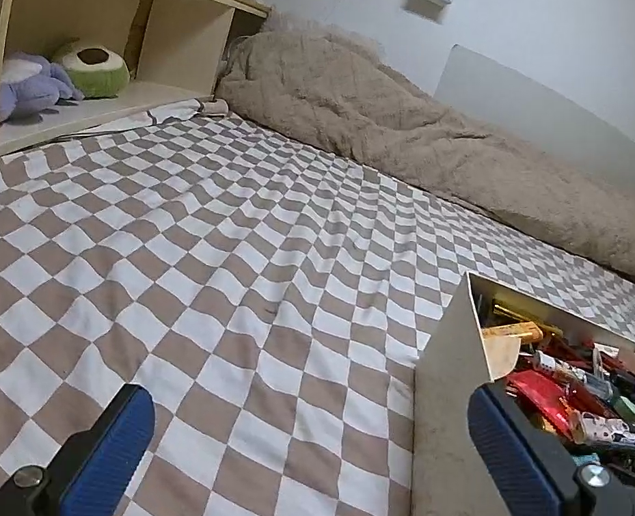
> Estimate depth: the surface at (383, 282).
53.7 cm.
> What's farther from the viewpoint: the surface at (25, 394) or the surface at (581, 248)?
The surface at (581, 248).
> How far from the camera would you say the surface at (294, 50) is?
99.1 cm.
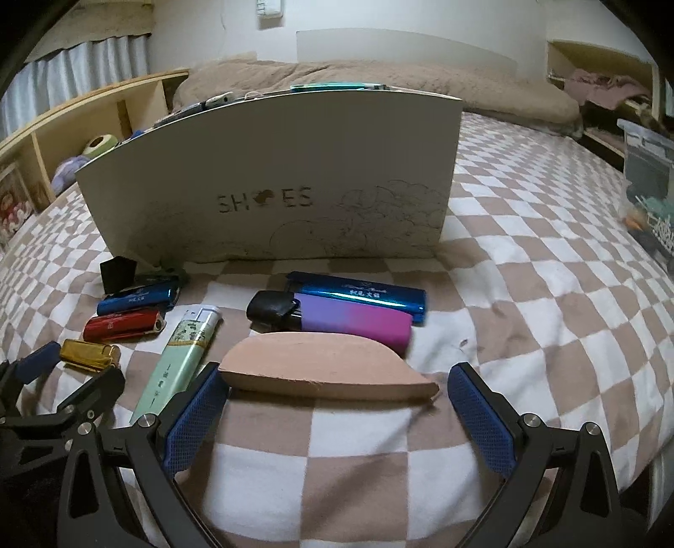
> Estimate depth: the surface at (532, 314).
12.3 cm.
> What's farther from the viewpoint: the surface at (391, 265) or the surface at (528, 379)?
The surface at (391, 265).
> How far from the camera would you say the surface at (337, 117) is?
11.5 cm.
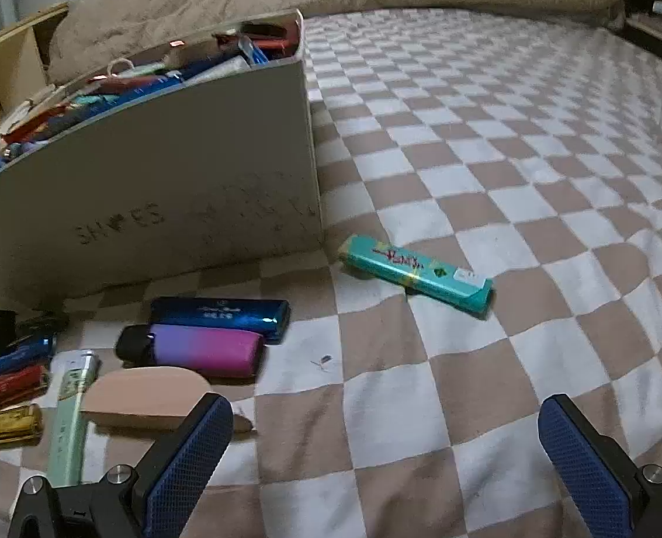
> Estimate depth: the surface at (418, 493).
10.9 cm.
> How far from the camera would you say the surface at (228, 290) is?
19.9 cm.
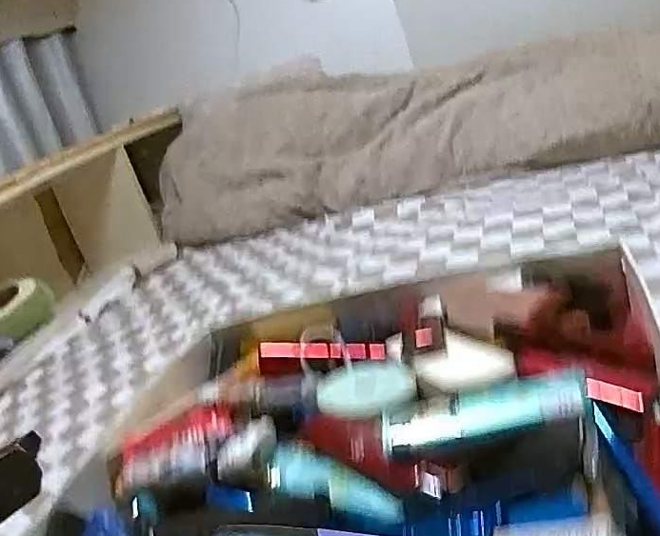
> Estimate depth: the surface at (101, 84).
155.3 cm.
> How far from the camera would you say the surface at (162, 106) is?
152.4 cm.
